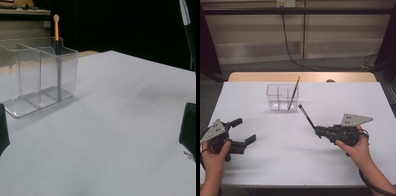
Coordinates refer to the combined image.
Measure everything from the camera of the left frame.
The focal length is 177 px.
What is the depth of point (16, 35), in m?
1.583
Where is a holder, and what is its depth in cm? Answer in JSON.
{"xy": [36, 73], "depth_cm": 25.0}
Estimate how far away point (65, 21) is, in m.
1.444
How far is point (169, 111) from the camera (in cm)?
32.9
